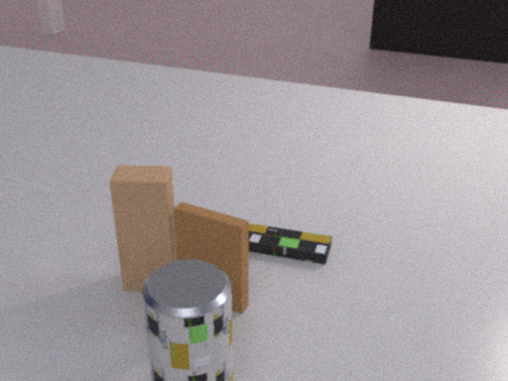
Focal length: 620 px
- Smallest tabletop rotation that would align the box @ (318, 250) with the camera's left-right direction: 16 deg
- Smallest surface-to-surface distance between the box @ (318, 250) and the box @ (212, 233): 0.077 metres
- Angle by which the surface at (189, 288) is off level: 0 deg
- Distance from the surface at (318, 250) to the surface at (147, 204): 0.203 metres
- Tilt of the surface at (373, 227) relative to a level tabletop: 0 deg
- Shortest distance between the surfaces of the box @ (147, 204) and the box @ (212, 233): 0.005 metres
